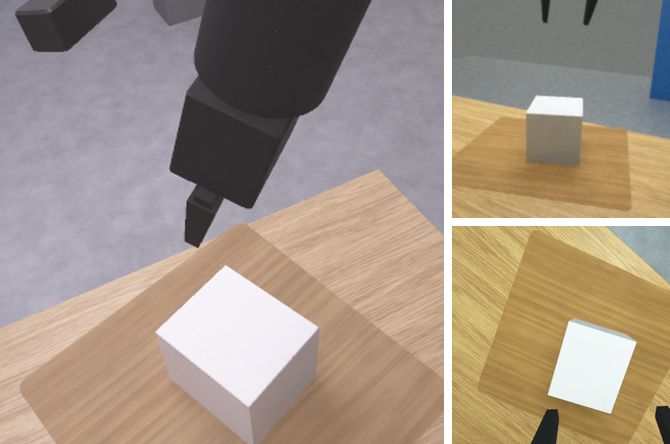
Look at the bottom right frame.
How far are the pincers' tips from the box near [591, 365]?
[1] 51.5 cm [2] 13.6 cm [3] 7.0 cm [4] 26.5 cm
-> [2]
